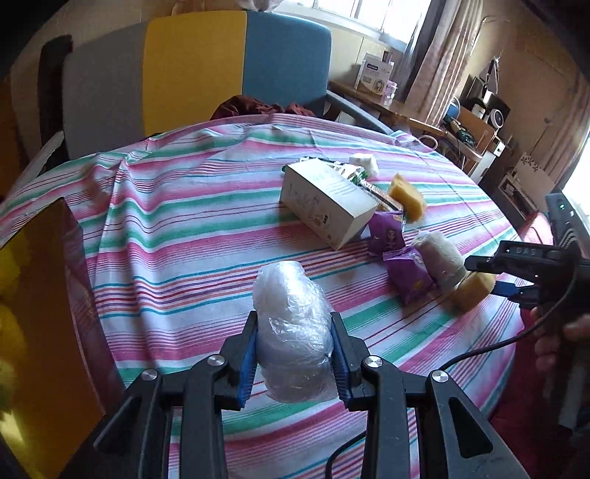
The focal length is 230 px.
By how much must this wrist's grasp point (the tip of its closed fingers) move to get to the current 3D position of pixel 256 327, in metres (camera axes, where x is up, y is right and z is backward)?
(0.002, -0.017, 0.027)

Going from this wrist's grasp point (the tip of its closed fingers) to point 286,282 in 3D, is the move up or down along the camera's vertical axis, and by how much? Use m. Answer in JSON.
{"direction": "up", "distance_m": 0.023}

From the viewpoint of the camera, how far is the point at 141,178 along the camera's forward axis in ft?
0.852

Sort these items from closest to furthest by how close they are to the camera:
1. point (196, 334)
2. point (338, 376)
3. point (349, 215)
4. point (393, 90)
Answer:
point (338, 376)
point (196, 334)
point (349, 215)
point (393, 90)

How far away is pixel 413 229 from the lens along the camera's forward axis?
299 millimetres

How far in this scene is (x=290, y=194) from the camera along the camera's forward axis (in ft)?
0.826

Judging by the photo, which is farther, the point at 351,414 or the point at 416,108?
the point at 416,108

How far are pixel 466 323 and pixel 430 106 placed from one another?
5.145 ft

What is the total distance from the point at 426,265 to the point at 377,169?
193mm

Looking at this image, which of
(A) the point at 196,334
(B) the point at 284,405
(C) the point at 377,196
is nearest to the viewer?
(B) the point at 284,405

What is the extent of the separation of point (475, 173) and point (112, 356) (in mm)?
2512

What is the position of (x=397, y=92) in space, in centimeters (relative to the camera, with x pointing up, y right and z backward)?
(112.9, 71.0, -111.7)

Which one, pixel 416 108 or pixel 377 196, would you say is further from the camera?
pixel 416 108

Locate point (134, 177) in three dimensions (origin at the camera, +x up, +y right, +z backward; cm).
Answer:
(11.6, -22.9, -25.2)

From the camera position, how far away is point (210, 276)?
7.48 inches

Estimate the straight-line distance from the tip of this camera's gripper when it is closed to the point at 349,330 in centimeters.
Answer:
7.9

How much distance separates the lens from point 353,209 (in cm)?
21.0

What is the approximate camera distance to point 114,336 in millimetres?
136

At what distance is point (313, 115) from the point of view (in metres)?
0.710

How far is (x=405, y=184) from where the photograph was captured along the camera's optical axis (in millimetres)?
314

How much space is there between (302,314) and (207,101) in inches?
34.19

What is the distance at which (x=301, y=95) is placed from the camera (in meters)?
0.764

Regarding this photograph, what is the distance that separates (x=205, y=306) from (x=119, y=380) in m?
0.101

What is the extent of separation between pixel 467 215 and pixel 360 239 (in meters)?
0.333

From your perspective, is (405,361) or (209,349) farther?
(405,361)

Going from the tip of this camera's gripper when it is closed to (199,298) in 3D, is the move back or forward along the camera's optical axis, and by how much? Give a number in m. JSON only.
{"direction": "forward", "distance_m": 0.044}

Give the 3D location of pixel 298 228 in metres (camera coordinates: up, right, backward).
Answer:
(0.032, 0.006, -0.248)
